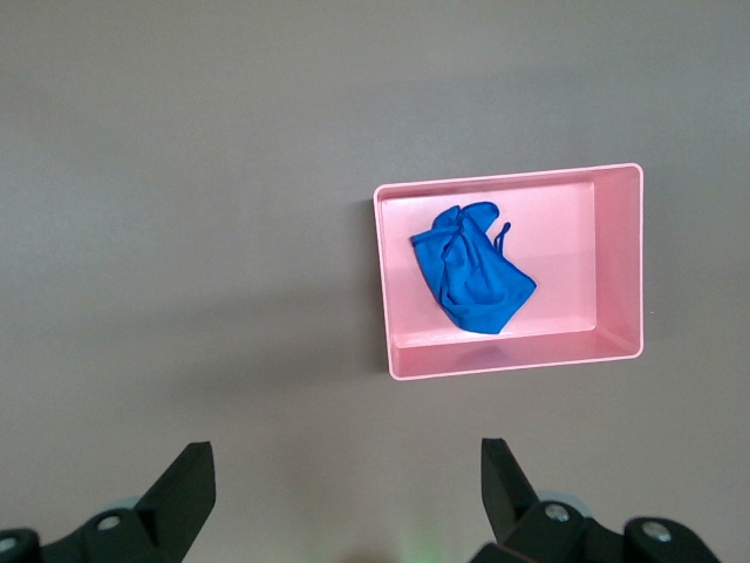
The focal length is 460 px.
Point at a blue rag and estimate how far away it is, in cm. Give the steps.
Position in the image: (481, 290)
Endpoints: (449, 209), (501, 329)
Size in the image = √((501 - 449)² + (329 - 209)²) = 131 px
Physical size ≈ 18.3 cm
Distance = focal length × physical size / size in the image = 460 × 18.3 / 131 = 64.3 cm
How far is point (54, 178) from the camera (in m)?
0.62
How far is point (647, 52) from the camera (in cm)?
60.6
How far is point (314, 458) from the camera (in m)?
0.69
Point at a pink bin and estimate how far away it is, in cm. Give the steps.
Position in the image: (574, 237)
Endpoints: (382, 283), (641, 260)
Size in the image = √((641 - 382)² + (283 - 260)²) = 260 px
Physical size ≈ 33.6 cm
Distance = focal length × physical size / size in the image = 460 × 33.6 / 260 = 59.4 cm
